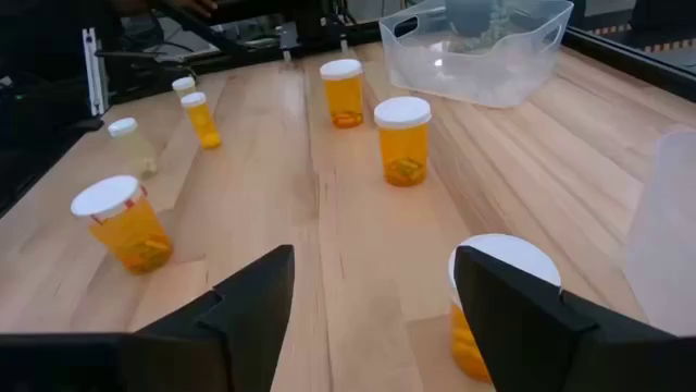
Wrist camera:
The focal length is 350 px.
How much does the pale amber medicine bottle at column 342, row 71 measure along its longest side? Spell it out.

seven centimetres

What's the actual width across the pale amber medicine bottle at column 342, row 71? Spell it out.

four centimetres

Which is nearer to the camera, would you say: the white cap at column 402, row 112 or the pale amber medicine bottle at column 342, row 71?

the white cap

